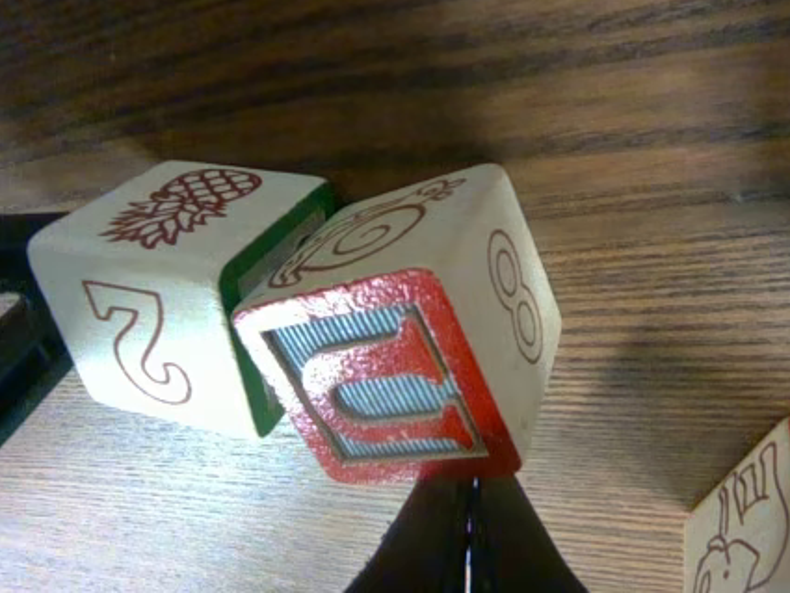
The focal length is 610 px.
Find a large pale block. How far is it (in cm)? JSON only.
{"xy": [147, 261], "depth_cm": 7.5}
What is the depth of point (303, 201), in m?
0.088
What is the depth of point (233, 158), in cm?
10.0
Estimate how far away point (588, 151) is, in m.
0.082
